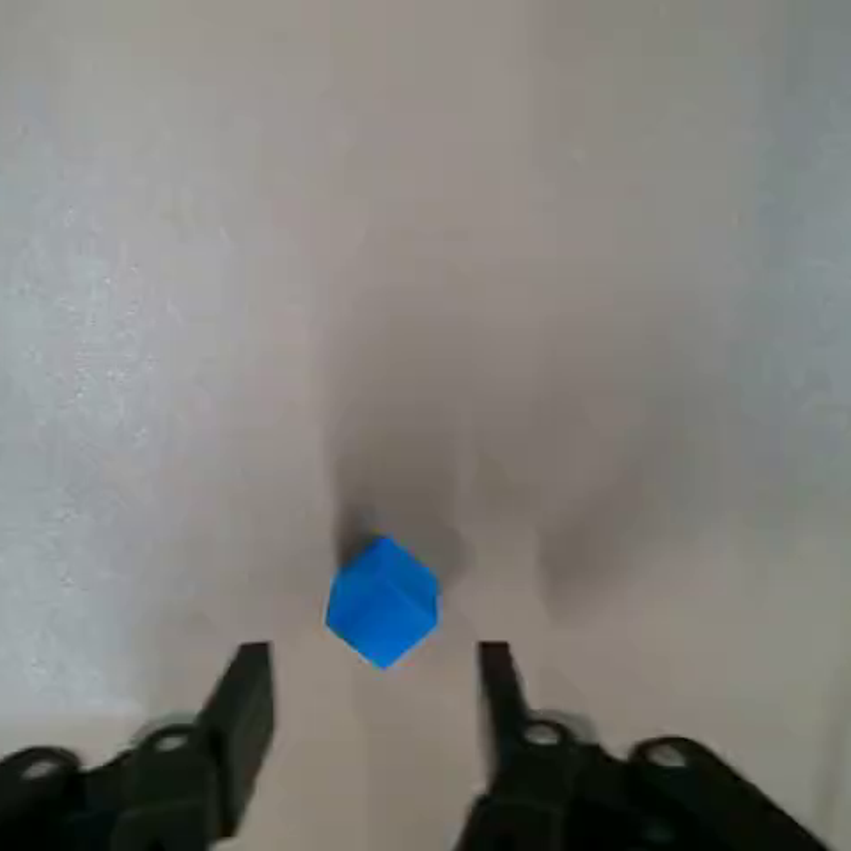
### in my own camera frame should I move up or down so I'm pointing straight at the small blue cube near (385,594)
The gripper should go up.

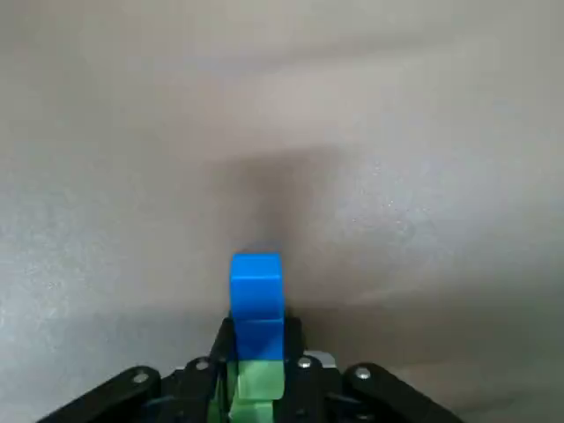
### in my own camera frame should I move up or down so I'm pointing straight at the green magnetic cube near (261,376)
The gripper should go down.

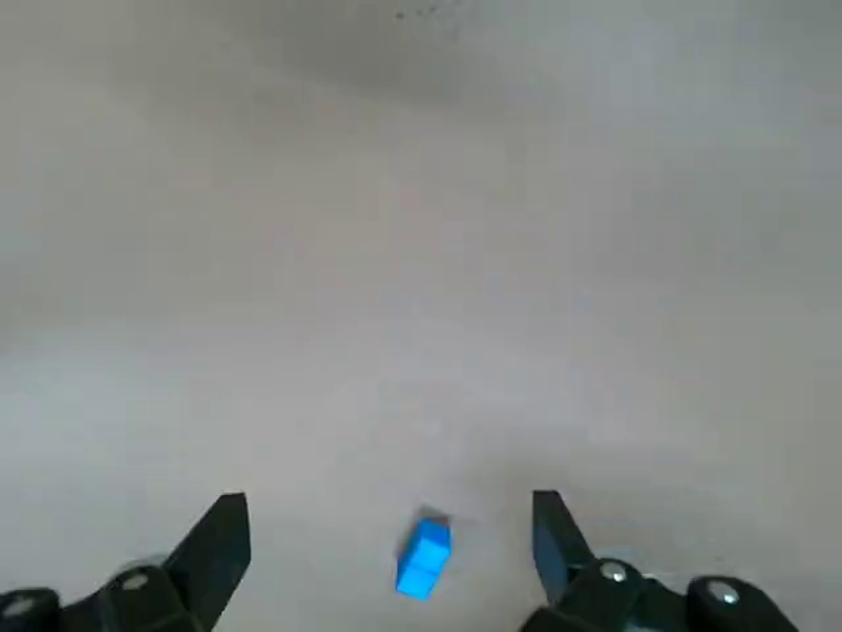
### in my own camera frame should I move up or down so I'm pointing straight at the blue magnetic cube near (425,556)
The gripper should go down.

